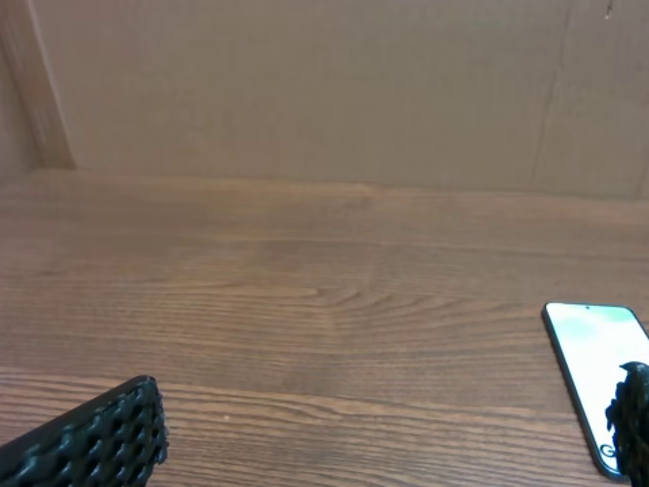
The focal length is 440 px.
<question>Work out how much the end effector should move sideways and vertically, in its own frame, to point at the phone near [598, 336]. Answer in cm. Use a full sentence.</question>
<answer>In the end effector's frame, pointing the fingers straight at the phone near [598, 336] calls for a shift of 17.8 centimetres to the right and 14.8 centimetres down.</answer>
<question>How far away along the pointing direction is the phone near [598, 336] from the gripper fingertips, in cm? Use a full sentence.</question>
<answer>To be level with the phone near [598, 336], the gripper must still advance 21.1 centimetres.</answer>
